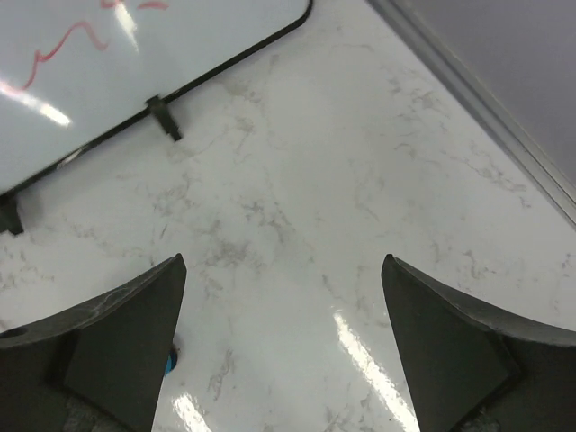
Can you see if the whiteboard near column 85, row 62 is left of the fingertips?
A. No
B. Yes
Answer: B.
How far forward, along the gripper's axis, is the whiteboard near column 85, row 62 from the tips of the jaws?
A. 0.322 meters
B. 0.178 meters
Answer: B.
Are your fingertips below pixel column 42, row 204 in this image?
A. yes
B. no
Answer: A.
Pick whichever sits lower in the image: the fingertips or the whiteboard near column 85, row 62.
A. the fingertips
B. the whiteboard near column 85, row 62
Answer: A.
